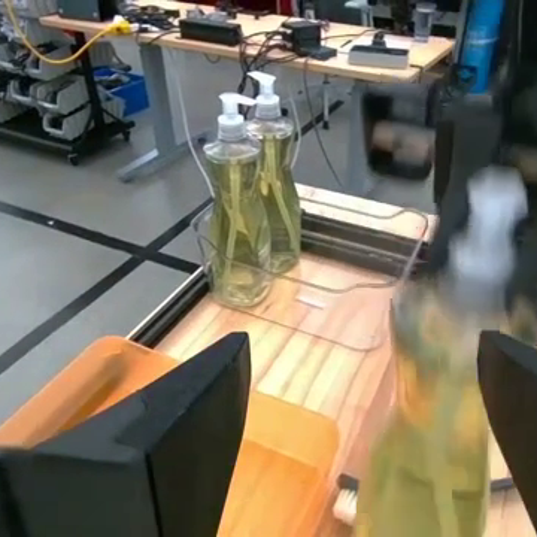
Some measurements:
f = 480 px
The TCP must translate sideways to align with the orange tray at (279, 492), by 5.0 cm left.
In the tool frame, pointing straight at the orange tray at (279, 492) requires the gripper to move down.
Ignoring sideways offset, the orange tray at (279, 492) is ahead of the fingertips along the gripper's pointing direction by 22.8 cm.
